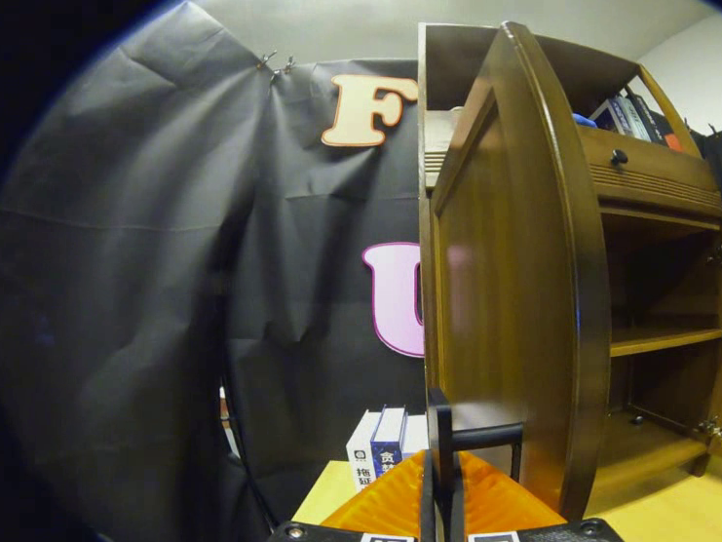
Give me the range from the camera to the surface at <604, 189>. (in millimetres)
306mm or so.
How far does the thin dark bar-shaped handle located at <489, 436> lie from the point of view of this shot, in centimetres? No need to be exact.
11cm from the camera.
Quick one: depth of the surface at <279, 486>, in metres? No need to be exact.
That's 0.57m.
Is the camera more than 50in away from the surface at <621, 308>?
Nope
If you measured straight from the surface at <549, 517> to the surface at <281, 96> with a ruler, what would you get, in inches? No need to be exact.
Estimated: 41in.
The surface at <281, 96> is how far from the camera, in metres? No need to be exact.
Close to 0.79m.
